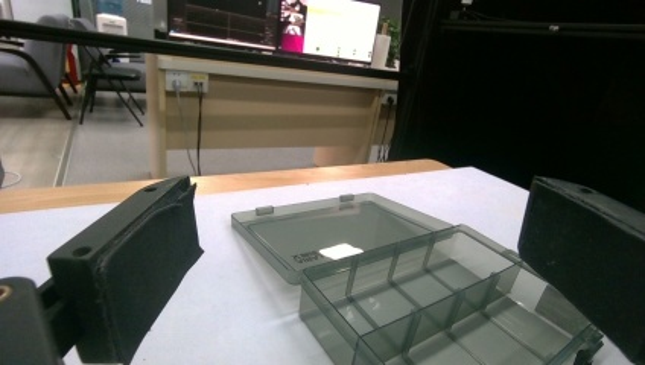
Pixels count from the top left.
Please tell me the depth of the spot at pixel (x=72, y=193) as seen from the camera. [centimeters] I'd say 39.0 centimeters.
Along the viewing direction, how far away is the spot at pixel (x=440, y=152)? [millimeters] It's roughly 1391 millimeters from the lens.
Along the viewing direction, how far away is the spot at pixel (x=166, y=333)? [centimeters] Somewhere near 22.5 centimeters.
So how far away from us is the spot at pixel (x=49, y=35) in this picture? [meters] Approximately 0.844 meters.
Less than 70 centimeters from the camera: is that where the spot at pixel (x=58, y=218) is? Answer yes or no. Yes.
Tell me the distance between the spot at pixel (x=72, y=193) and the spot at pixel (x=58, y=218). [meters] About 0.098 meters, straight-line.
